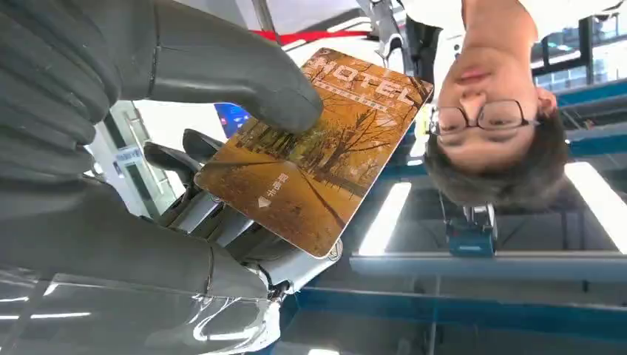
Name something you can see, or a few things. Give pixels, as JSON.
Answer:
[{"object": "card", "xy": [314, 155]}]

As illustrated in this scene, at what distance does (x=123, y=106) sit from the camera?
2.92m
